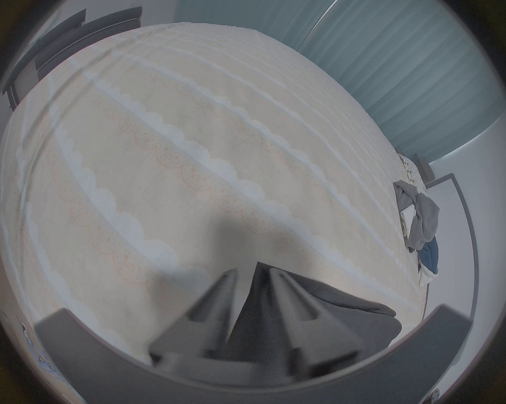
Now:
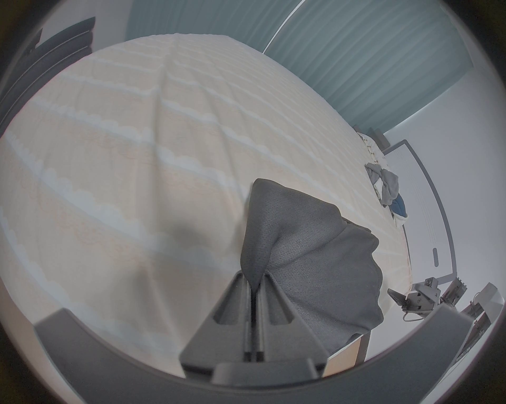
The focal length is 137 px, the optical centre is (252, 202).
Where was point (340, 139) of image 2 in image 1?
[353, 129]
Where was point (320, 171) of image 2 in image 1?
[208, 118]
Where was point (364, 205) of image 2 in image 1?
[359, 232]
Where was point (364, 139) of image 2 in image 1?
[405, 162]
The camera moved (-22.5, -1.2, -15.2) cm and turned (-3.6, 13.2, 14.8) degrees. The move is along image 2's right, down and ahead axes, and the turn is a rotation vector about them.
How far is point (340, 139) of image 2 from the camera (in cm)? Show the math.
Match in image 1: (353, 129)
Lens distortion: too large to triangulate
Depth by eye ≈ 48.0 cm
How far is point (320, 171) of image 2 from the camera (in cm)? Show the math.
Match in image 1: (208, 118)
Lens distortion: too large to triangulate
Depth by eye ≈ 25.1 cm
